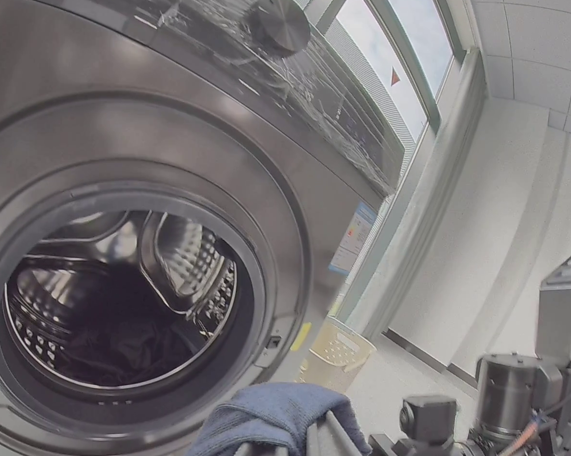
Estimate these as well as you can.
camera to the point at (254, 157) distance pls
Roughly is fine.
0.24 meters.
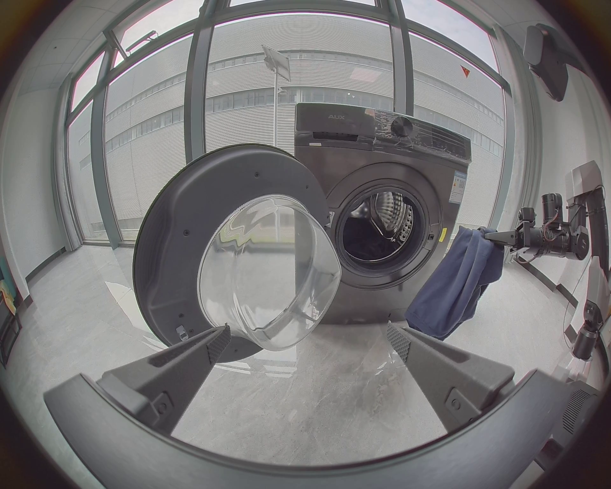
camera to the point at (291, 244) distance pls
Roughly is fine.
0.34 meters.
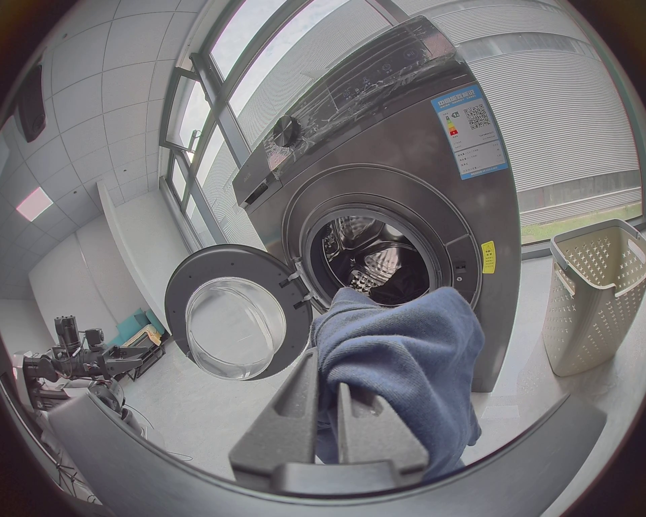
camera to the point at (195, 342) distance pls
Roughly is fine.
0.41 meters.
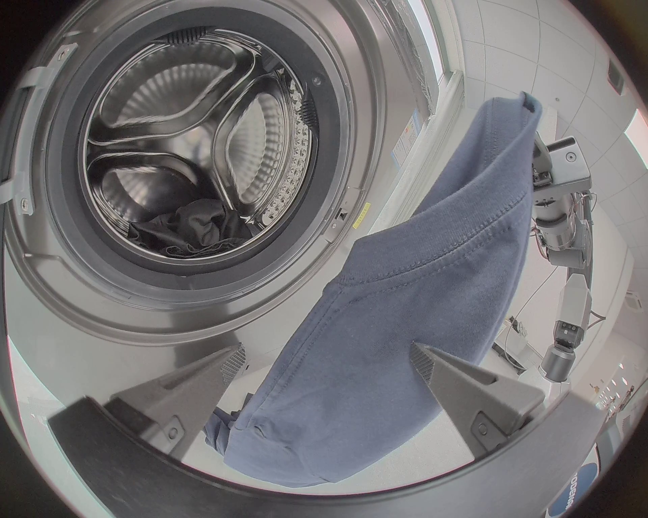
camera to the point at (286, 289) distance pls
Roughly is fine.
0.29 meters.
